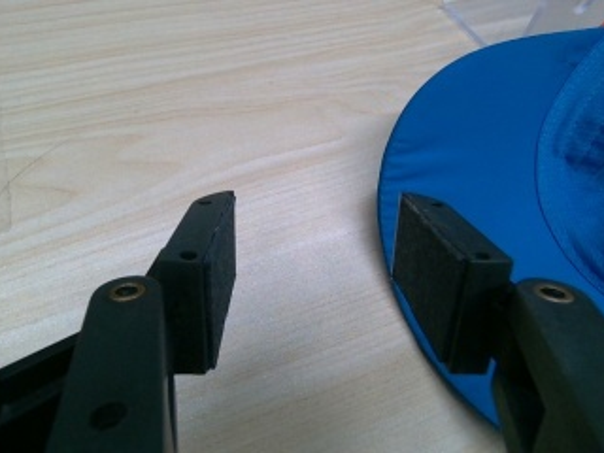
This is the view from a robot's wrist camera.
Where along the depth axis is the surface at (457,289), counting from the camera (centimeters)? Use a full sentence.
The distance between the lens and the surface at (457,289) is 7.9 cm.
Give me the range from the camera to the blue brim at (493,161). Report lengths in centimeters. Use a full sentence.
The distance from the camera to the blue brim at (493,161) is 16.0 cm.
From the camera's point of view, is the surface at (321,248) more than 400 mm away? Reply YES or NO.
NO
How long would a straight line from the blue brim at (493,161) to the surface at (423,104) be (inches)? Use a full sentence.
distance from the blue brim at (493,161) to the surface at (423,104) is roughly 1.4 in
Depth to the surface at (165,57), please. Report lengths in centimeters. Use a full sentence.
The surface at (165,57) is at a depth of 20.3 cm.
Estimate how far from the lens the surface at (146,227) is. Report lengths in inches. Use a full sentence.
The estimated depth of the surface at (146,227) from the camera is 5.9 in.
